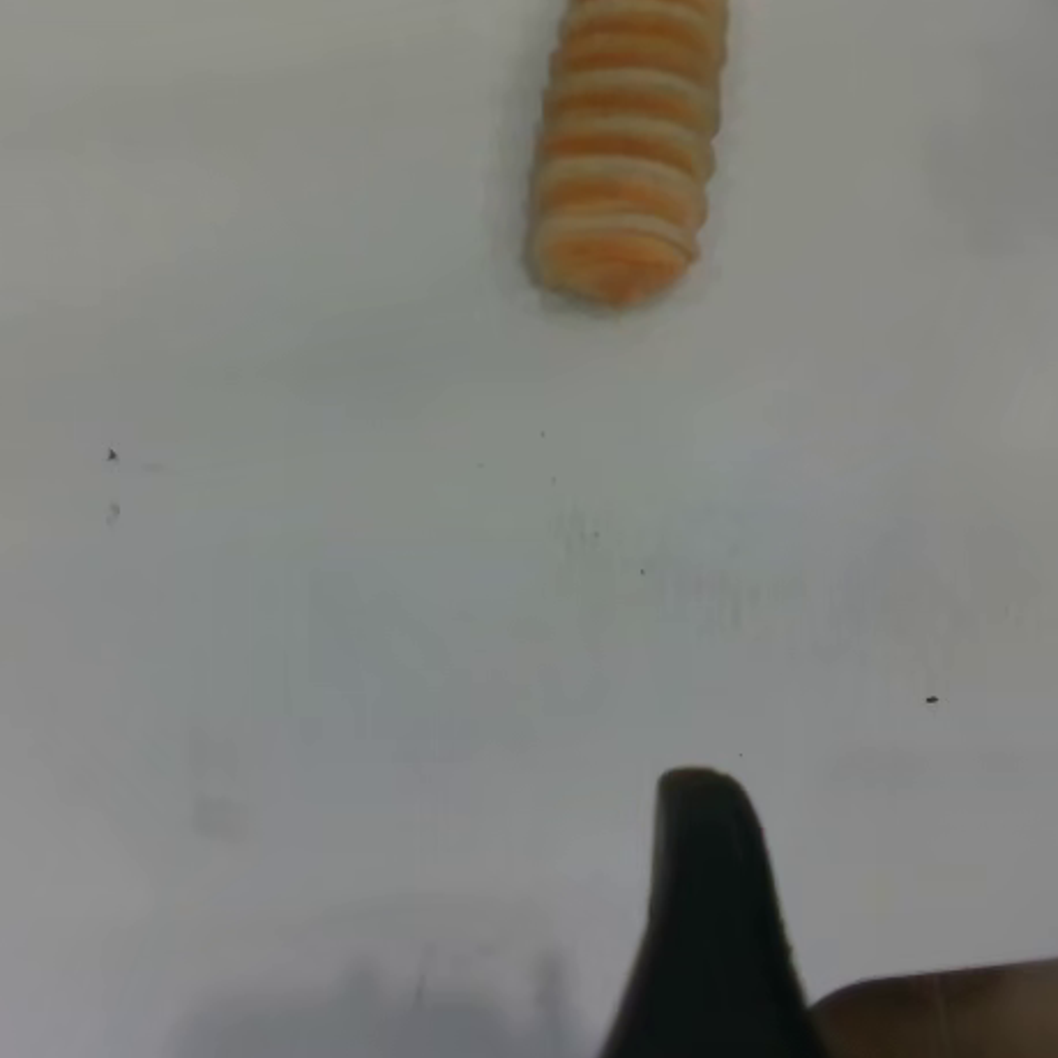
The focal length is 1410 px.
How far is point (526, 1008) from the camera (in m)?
0.459
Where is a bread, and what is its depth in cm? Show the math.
Location: (632, 104)
Edge pixels: (541, 129), (711, 147)
Apparent size = √((711 - 541)² + (147 - 129)²) = 171 px
Physical size ≈ 6.1 cm
Depth = focal length · physical size / apparent size = 1410 · 6.1 / 171 = 50.3 cm
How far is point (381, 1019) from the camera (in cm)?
45.8
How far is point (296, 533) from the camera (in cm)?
50.3
